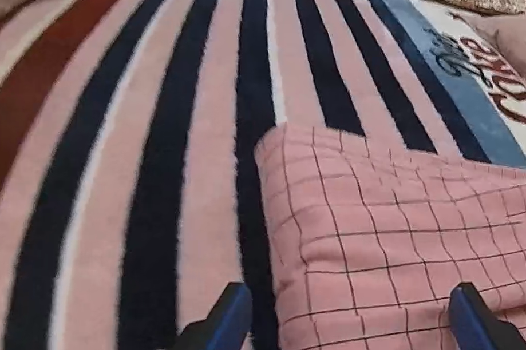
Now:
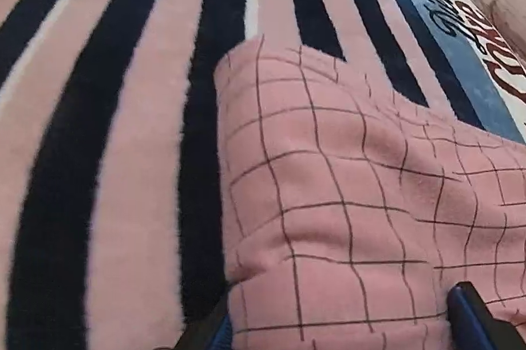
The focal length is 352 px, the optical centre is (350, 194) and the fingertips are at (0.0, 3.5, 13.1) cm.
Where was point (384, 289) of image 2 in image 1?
[374, 287]
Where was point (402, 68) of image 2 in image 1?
[410, 119]
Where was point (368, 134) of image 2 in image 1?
[363, 186]
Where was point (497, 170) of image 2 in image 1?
[479, 194]
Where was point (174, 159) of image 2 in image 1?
[234, 219]
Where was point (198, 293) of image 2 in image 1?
[256, 309]
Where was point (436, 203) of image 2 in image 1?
[423, 224]
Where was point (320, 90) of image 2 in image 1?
[327, 162]
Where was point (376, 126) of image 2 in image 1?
[371, 178]
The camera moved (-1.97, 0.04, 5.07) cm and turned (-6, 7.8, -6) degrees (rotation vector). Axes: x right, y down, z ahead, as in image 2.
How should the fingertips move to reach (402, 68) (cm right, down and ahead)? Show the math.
Same point in image 1: (410, 119)
Lens distortion: small
Without the rotation = (410, 119) rotated by (6, -7.8, 6) degrees = (372, 85)
Disparity in x = 372 - 402 = -30 px
Pixels from centre = 372 - 350 = 22 px
Depth = (focal length * move right - pixels from centre * move ahead) / disparity = (352 * (-1.97) - 22 * 5.07) / (-30) = (-693.44 - 111.54) / (-30) = -804.98 / (-30) = 26.8 cm
Right of the camera ≈ 4.2 cm
Down from the camera ≈ -10.1 cm
From the fingertips = (right, down, depth) - fingertips = (4.2, -10.1, 26.8) - (0.0, 3.5, 13.1) = (4.2, -13.6, 13.7) cm
Between the fingers? no
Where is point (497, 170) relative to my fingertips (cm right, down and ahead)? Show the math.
Same point in image 1: (479, 194)
Lens distortion: small
Without the rotation = (479, 194) rotated by (6, -7.8, 6) degrees = (429, 168)
Disparity in x = 429 - 497 = -68 px
Pixels from centre = 429 - 350 = 79 px
Depth = (focal length * move right - pixels from centre * move ahead) / disparity = (352 * (-1.97) - 79 * 5.07) / (-68) = (-693.44 - 400.53) / (-68) = -1093.97 / (-68) = 16.1 cm
Right of the camera ≈ 7.1 cm
Down from the camera ≈ -1.2 cm
From the fingertips = (right, down, depth) - fingertips = (7.1, -1.2, 16.1) - (0.0, 3.5, 13.1) = (7.1, -4.7, 3.0) cm
Between the fingers? no
